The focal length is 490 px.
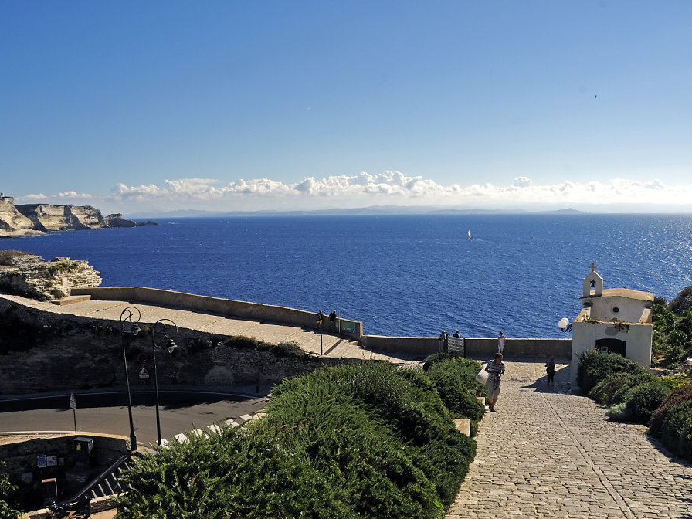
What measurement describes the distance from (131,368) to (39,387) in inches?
209

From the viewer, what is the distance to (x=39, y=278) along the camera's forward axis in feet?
102

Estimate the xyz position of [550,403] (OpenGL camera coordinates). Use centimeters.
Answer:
(712, -502, -1708)

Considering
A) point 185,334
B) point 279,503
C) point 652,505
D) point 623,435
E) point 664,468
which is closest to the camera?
point 279,503

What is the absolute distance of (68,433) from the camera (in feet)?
68.4

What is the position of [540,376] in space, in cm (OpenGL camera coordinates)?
(892, -538, -2250)

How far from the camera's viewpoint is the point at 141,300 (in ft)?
108

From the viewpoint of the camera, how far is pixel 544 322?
49.7 metres

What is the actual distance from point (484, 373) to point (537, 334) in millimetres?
32227

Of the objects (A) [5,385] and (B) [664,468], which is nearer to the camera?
(B) [664,468]

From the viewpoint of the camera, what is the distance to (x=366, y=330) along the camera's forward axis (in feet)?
152

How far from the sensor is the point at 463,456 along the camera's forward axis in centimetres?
1011

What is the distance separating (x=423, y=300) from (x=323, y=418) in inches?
2087

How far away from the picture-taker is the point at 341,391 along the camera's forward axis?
417 inches

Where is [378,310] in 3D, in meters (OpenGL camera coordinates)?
(3.68, -5.80, -56.32)

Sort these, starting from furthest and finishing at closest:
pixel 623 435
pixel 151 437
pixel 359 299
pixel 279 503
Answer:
pixel 359 299 → pixel 151 437 → pixel 623 435 → pixel 279 503

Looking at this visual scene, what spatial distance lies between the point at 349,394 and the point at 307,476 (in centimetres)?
343

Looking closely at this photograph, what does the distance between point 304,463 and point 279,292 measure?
5965cm

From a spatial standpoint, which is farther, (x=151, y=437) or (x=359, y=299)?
(x=359, y=299)

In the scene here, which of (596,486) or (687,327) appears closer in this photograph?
(596,486)

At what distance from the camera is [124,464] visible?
768 inches

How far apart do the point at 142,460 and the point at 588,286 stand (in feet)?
78.1

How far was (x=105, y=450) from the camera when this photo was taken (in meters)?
20.4
